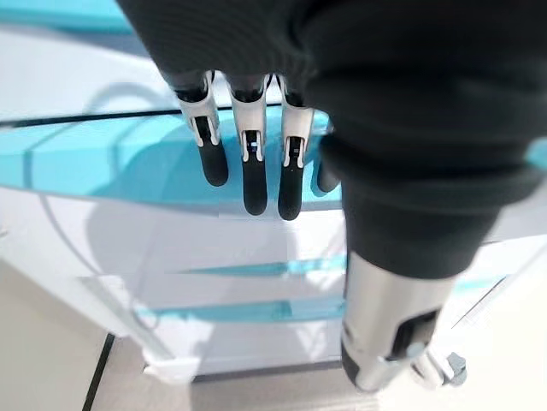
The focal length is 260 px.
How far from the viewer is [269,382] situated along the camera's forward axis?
57.8 cm

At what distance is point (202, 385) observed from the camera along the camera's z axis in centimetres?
57.1

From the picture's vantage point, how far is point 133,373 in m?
0.59

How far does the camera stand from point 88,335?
0.60m

